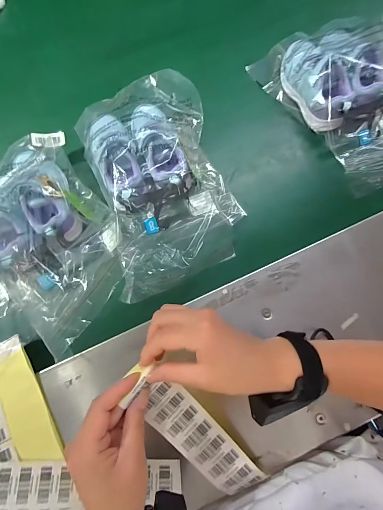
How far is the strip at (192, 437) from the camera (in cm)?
30.9
